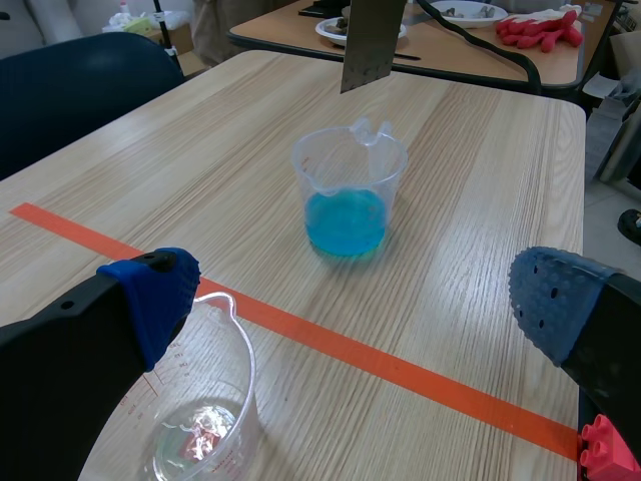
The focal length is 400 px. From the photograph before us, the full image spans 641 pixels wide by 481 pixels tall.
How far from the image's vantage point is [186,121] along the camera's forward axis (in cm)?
54.5

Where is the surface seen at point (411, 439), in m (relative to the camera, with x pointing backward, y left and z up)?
(-0.240, -0.054, -0.118)

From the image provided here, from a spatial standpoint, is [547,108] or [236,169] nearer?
[236,169]

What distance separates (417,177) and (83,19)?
2.393m

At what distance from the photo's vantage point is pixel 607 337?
0.075 meters

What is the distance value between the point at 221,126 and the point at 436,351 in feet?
1.347

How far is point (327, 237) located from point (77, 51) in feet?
1.738

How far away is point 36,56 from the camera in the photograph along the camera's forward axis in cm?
55.3

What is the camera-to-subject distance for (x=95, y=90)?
59.5 centimetres

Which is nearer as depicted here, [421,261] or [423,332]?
[423,332]

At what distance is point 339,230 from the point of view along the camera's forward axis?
1.086ft

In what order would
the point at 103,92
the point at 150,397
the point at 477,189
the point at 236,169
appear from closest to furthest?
1. the point at 150,397
2. the point at 477,189
3. the point at 236,169
4. the point at 103,92

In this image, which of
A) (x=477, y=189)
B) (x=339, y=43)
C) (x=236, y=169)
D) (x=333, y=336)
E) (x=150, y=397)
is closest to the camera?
(x=150, y=397)

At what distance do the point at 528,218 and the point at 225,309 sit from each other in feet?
1.054

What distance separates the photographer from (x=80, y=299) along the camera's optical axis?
76 mm

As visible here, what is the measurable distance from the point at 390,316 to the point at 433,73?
1.720 feet

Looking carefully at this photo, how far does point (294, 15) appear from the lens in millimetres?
927

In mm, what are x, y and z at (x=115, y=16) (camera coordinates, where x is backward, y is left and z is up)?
(-1924, 1029, 1145)

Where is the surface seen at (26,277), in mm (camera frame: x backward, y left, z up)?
(-339, 259, -26)

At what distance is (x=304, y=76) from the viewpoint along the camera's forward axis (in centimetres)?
66.0

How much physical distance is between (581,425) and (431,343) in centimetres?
10.3

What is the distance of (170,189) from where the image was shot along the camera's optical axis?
430 millimetres
